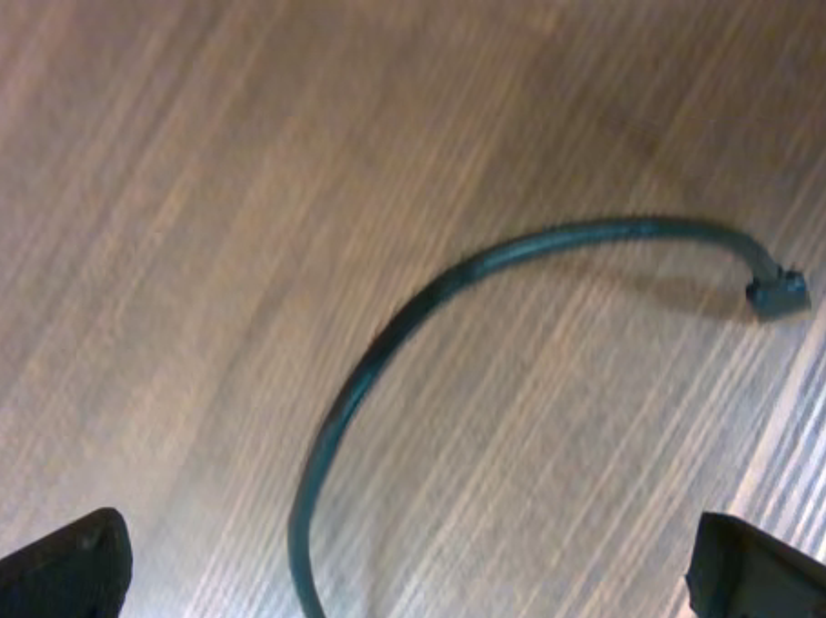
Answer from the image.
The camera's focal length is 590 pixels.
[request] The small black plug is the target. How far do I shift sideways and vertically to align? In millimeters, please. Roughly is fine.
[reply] 116 to the right; 0 up
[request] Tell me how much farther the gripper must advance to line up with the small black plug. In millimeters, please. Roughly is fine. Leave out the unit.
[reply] 106
